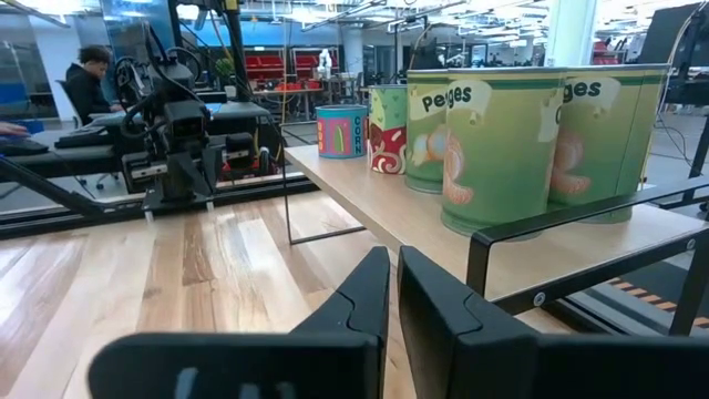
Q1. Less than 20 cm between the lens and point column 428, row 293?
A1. Yes

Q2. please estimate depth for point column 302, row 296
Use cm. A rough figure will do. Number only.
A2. 43

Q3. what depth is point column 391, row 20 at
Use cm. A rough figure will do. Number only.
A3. 358

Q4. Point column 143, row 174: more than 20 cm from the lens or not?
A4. Yes

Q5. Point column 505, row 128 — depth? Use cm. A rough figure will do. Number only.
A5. 20

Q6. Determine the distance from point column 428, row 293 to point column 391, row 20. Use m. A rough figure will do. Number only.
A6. 3.97

